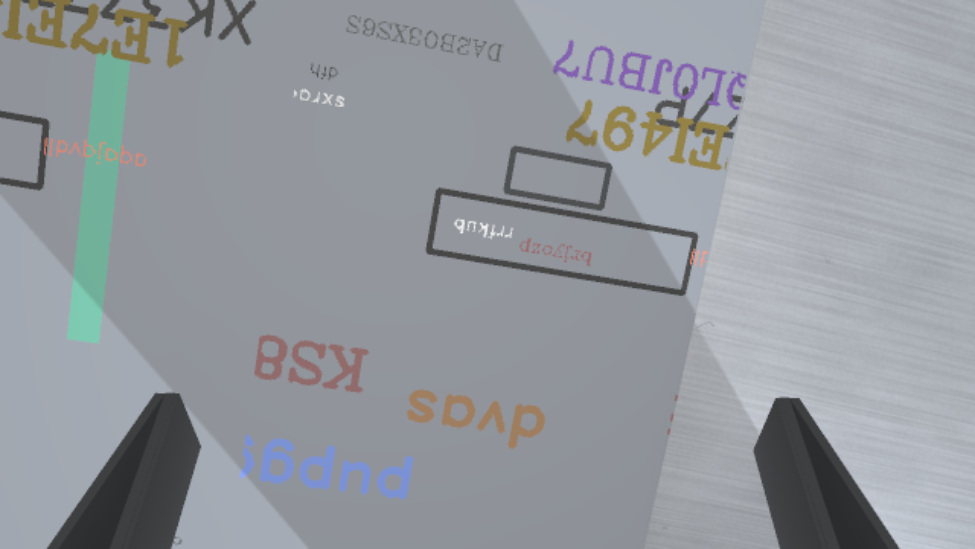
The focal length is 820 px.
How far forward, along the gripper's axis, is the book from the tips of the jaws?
1.8 inches
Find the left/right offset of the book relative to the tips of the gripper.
left by 1.0 inches
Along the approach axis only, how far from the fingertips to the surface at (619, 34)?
3.1 inches
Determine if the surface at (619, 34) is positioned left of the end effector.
no
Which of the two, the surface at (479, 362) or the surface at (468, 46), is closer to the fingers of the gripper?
the surface at (479, 362)
